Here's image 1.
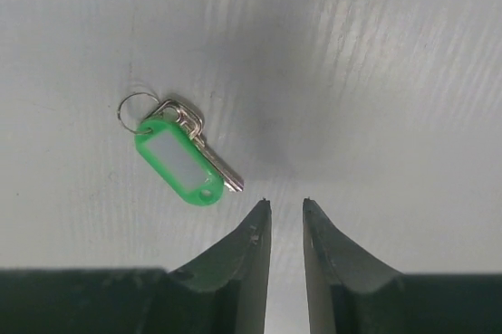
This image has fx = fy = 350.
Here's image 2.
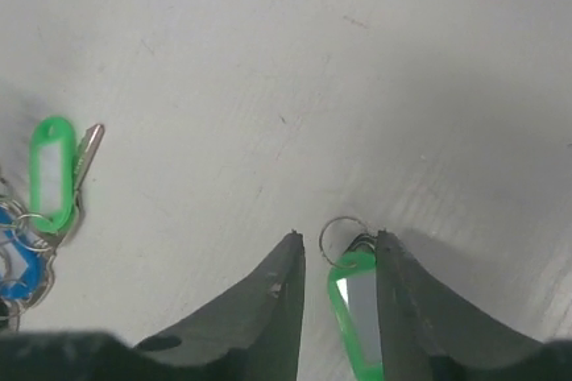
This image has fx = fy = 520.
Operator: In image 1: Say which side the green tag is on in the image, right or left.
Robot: left
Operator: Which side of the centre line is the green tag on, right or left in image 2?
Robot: left
